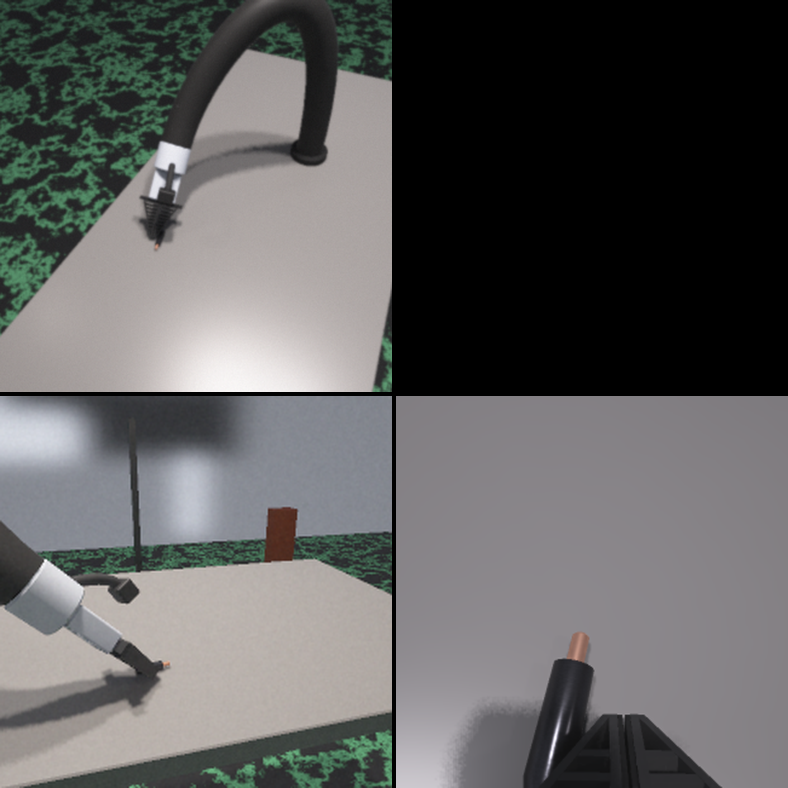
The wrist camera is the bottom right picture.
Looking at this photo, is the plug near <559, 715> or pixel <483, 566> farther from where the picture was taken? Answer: pixel <483, 566>
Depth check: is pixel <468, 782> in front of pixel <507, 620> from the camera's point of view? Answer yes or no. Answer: Yes
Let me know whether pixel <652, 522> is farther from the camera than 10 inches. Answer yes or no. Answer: No
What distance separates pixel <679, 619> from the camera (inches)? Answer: 5.0
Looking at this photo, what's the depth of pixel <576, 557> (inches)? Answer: 5.1
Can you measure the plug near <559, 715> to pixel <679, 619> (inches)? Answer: 2.4
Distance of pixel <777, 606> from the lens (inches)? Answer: 5.5
